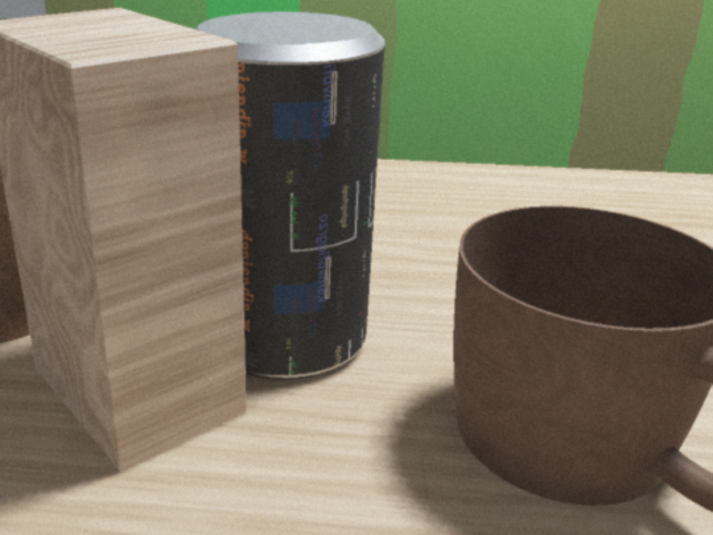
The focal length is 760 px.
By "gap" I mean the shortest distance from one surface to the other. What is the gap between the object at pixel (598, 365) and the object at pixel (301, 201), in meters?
About 0.036 m.
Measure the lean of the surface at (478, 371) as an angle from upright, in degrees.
About 5°.
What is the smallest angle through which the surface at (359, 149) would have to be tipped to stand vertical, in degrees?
About 0°.
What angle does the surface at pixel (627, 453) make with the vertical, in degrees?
About 7°.
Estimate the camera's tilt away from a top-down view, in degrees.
About 62°.
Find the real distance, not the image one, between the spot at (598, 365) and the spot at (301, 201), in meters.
About 0.101 m.
